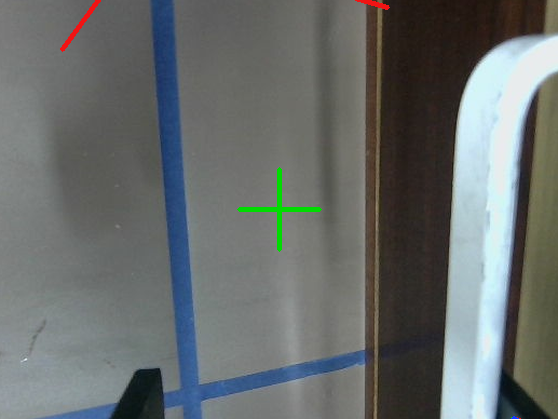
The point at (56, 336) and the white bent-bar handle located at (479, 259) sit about 20.0 cm from each other.
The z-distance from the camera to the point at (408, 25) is 22.2 cm.
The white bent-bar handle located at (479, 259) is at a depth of 13.2 cm.
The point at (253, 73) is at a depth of 24.1 cm.
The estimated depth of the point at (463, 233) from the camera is 13.9 cm.
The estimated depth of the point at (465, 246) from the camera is 13.8 cm.
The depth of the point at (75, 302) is 24.0 cm.
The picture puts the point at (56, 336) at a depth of 24.2 cm.
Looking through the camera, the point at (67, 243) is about 23.2 cm away.
